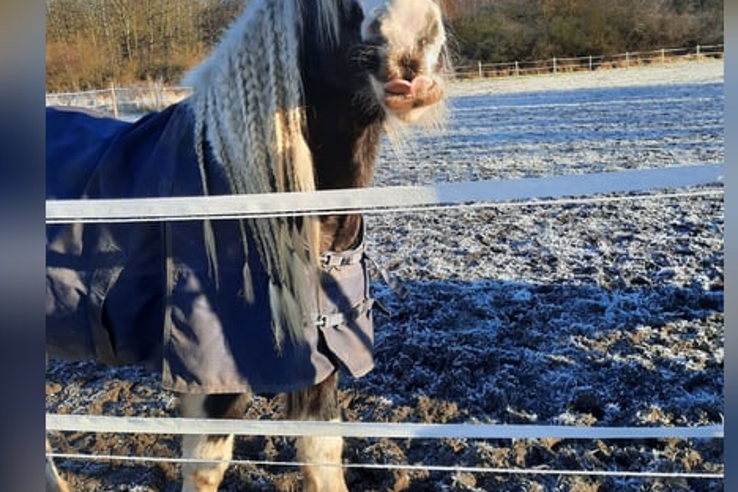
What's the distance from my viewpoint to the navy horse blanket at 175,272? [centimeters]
roughly 157.7 centimeters
